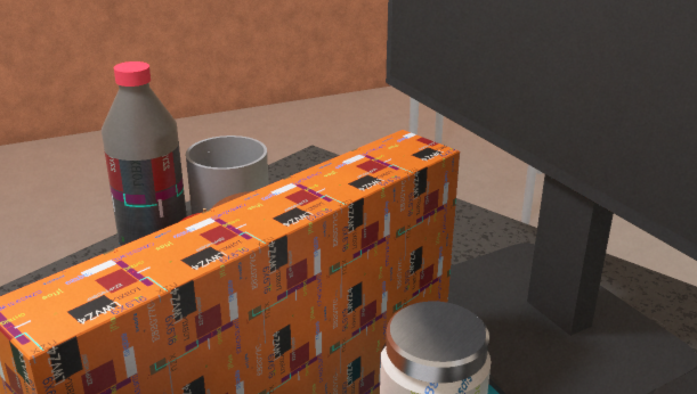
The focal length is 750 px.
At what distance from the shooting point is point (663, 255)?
7.124 feet

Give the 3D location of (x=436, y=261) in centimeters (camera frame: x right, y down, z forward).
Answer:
(6.5, 4.8, 55.0)

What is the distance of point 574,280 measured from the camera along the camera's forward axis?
60.2 cm

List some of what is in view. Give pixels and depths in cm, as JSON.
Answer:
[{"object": "monitor", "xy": [641, 114], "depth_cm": 48.9}, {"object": "bottle", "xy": [142, 157], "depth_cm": 67.9}, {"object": "box", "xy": [238, 308], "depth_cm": 41.5}, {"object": "jar", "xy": [434, 380], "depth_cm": 40.4}]

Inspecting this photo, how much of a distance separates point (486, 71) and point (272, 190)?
248mm

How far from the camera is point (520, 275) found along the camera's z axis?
70.1 centimetres

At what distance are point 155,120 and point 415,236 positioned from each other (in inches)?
11.32

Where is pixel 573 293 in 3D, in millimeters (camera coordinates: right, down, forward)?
(184, 79, 606)

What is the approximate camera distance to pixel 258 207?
0.449 metres

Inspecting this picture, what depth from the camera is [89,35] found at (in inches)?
109.63

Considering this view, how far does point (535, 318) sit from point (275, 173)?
0.390 metres

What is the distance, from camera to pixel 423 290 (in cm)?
55.2

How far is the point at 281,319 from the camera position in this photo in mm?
444

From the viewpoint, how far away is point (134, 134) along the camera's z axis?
0.670 m
